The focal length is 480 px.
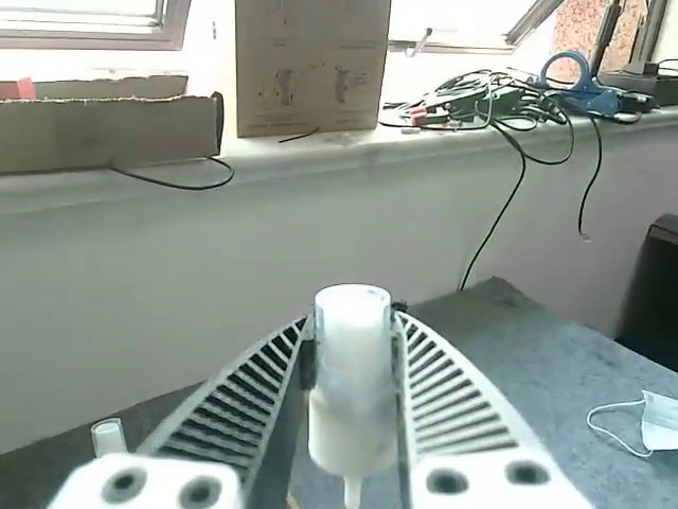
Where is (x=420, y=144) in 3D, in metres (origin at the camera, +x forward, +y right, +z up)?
(0.574, 0.097, 0.131)

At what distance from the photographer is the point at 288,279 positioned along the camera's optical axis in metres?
0.564

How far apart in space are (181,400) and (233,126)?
299 mm

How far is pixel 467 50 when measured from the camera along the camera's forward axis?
115.7 cm

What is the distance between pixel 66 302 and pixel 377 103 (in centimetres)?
39.5

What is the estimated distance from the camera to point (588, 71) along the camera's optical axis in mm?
752

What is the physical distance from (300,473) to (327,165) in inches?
12.08

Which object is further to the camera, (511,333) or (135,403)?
(511,333)

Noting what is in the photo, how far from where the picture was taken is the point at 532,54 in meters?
1.241

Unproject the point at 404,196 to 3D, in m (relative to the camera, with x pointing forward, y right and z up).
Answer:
(0.618, 0.085, 0.074)

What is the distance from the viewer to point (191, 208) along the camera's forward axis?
0.462 metres

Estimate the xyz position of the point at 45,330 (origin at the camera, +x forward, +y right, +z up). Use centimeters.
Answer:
(43.0, -26.3, -6.8)

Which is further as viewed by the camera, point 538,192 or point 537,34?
point 537,34

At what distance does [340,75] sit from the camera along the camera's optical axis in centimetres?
53.3

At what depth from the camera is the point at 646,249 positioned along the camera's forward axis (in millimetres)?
1087

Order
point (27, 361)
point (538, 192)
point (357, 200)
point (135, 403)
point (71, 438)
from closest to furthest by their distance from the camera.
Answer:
point (27, 361), point (71, 438), point (135, 403), point (357, 200), point (538, 192)

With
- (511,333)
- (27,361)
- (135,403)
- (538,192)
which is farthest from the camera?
(538,192)

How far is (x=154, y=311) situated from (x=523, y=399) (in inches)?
16.38

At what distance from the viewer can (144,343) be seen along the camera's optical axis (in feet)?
1.608

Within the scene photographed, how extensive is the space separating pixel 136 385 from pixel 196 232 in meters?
0.176

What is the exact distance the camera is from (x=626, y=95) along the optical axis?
0.788 metres

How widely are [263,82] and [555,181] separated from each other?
543 millimetres

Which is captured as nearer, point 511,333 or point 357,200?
point 357,200
